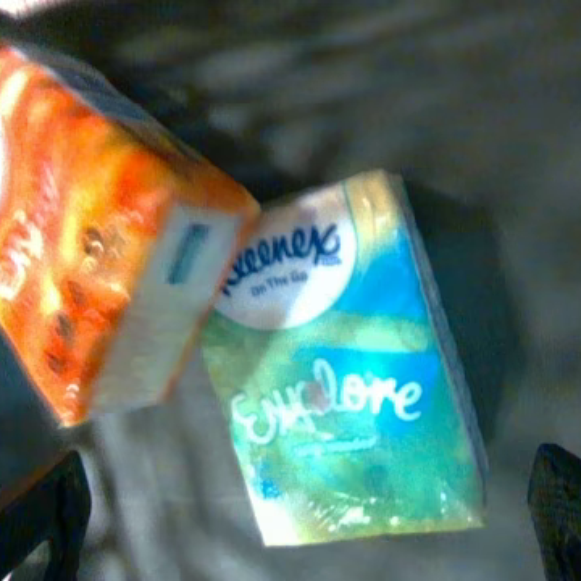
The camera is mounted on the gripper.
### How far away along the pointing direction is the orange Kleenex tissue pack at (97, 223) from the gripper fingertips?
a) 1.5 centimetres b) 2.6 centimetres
a) 1.5 centimetres

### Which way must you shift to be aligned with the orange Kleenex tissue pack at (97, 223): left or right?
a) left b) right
a) left

